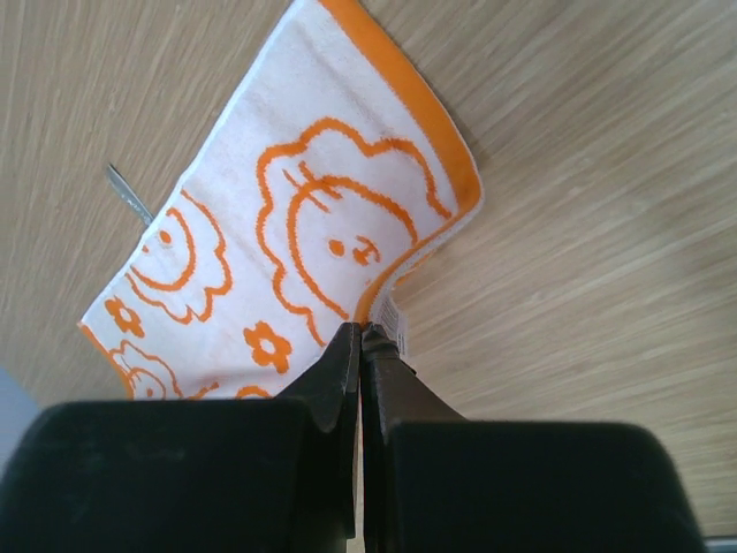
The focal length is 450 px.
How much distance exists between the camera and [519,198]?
212mm

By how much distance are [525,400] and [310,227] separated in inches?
6.58

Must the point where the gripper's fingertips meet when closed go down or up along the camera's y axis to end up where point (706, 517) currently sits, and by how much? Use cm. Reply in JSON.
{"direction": "down", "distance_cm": 11.6}

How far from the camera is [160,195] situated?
336 millimetres

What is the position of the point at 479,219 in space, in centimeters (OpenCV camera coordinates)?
(5.5, -2.8, 22.7)

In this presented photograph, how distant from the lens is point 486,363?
0.268 m

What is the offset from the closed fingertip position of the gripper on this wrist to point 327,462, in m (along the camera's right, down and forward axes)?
(-0.002, 0.003, -0.100)

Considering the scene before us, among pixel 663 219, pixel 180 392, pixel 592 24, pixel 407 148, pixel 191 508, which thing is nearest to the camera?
pixel 191 508

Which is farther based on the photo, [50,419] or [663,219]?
[663,219]

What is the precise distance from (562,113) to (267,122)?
157 millimetres

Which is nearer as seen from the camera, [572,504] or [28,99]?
[572,504]

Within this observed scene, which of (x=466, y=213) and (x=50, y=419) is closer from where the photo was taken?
(x=50, y=419)

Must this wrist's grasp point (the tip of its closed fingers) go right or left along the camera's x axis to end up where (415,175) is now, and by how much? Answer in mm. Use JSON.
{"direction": "right", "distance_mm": 26}

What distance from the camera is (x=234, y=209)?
0.304m

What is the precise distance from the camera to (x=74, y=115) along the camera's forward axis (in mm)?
339

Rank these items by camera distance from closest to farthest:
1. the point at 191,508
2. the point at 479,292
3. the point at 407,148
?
the point at 191,508 < the point at 407,148 < the point at 479,292

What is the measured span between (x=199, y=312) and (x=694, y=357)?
346 mm

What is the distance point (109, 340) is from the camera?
0.497 meters

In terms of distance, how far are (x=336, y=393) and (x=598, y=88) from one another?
0.540ft

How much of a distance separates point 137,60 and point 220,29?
0.076 meters

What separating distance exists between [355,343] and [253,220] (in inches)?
8.07

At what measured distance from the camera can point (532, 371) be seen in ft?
0.839

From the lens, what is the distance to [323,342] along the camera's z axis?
0.327 metres

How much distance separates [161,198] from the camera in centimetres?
33.7

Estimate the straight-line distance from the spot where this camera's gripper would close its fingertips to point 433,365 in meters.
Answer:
0.152

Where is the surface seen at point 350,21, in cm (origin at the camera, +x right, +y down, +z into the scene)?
(-0.9, -11.7, 20.7)

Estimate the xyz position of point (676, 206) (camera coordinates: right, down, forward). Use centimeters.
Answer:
(12.6, -2.9, 18.4)
